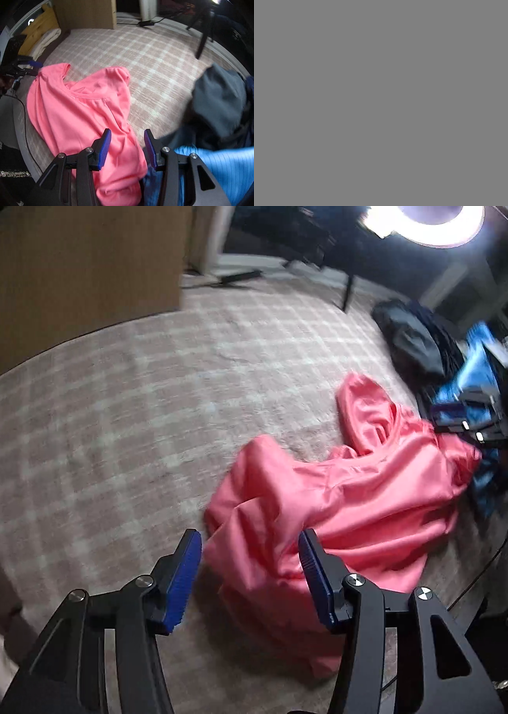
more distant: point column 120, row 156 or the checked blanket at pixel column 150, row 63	checked blanket at pixel column 150, row 63
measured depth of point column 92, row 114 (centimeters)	16
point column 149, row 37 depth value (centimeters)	26
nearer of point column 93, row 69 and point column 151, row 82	point column 151, row 82
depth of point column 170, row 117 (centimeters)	17
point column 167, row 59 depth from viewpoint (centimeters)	22
